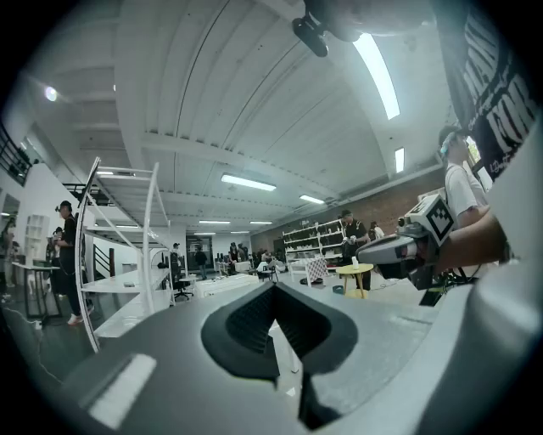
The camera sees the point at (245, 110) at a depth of 1.34 m.
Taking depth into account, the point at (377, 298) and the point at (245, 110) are 3.55 m apart.
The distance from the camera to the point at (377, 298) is 1.62 m.
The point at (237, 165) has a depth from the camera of 2.12 m.
